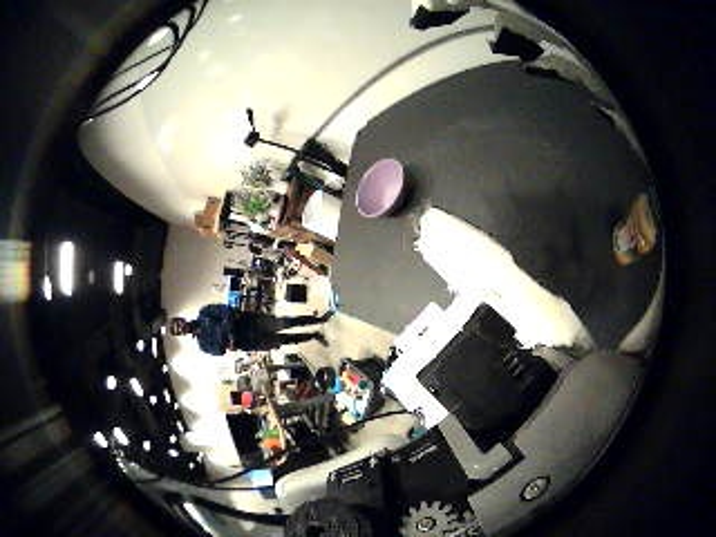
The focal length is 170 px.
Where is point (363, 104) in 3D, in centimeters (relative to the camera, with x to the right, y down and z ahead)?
(1.5, -73.4, 61.9)

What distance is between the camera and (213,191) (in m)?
1.529

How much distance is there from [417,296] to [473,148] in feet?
1.300

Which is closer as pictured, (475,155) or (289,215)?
(475,155)

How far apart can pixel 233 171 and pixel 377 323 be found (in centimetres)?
165.7

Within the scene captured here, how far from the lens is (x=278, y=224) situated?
1231mm

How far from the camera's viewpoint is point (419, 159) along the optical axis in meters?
0.460

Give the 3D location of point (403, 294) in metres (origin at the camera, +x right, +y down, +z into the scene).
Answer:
(0.111, 0.076, 0.435)

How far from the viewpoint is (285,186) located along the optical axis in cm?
122.1

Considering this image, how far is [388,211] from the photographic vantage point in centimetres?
43.5

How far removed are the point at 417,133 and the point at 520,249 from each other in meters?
0.480

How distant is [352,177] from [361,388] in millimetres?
1517

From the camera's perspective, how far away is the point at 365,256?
0.574 metres

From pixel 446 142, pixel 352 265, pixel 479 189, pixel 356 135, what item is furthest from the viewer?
pixel 356 135

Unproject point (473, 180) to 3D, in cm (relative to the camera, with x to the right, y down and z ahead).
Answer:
(25.8, -19.3, 33.3)

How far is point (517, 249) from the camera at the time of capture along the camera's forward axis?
9.88 inches

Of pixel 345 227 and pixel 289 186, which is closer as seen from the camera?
pixel 345 227

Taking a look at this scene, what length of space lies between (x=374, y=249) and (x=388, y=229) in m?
0.076

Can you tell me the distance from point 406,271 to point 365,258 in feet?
0.551

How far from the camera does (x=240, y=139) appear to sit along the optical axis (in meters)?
0.831

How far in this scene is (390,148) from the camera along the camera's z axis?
0.568 metres

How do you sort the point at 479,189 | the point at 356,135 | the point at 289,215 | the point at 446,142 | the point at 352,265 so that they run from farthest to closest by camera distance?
the point at 289,215 > the point at 356,135 > the point at 352,265 > the point at 446,142 > the point at 479,189

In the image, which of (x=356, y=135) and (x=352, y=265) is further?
(x=356, y=135)
